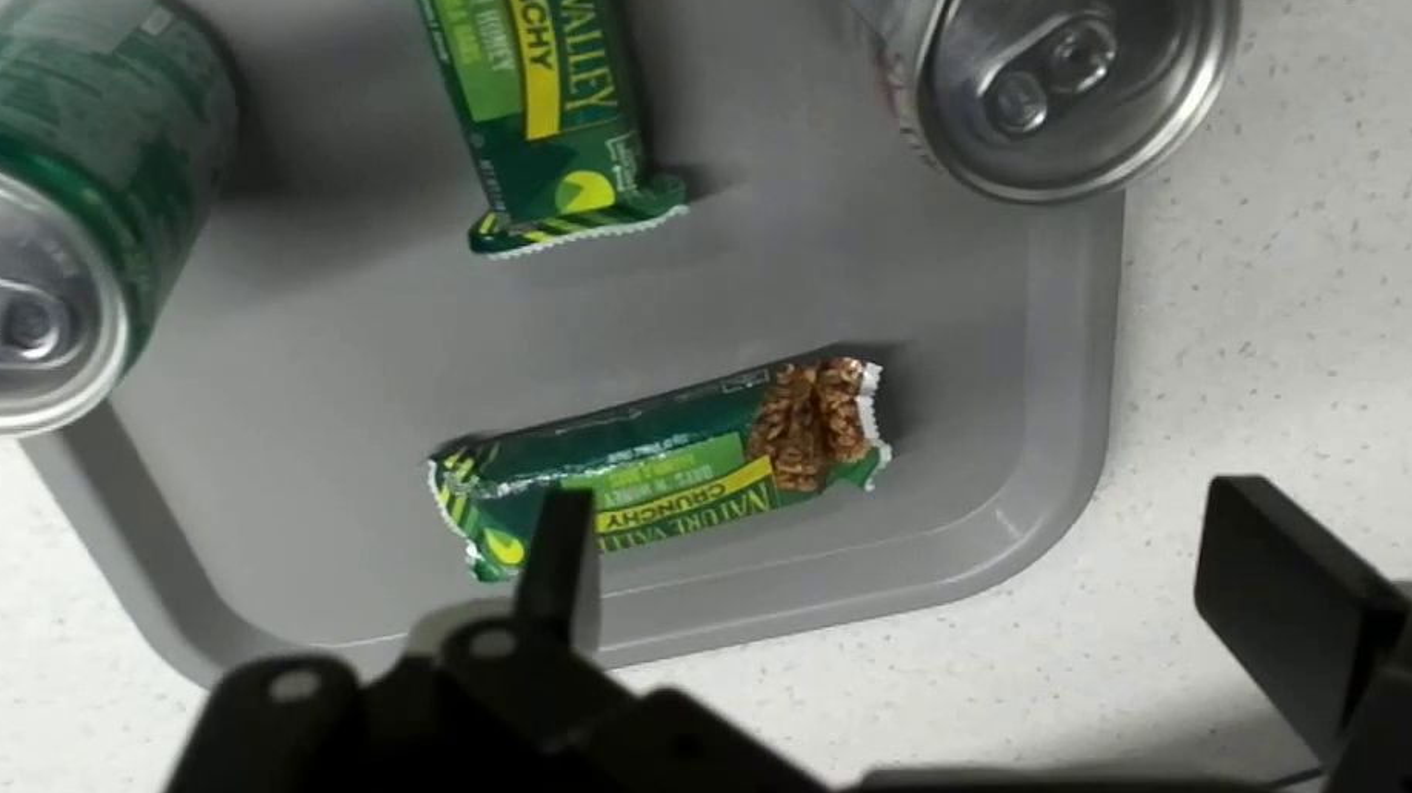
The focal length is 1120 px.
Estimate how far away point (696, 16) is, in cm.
27.5
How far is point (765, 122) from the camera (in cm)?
29.2
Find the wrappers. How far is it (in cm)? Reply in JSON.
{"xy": [532, 31], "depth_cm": 25.1}
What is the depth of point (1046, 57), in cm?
18.1
